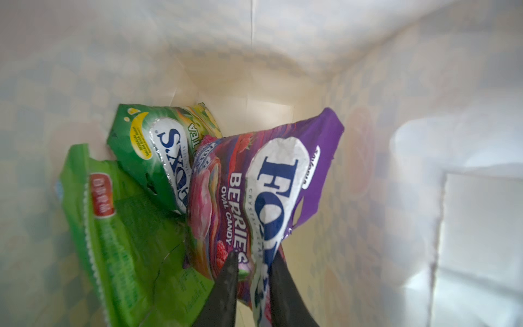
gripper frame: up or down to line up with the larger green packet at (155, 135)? up
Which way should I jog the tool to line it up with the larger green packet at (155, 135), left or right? left
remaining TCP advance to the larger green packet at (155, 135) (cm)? 8.2
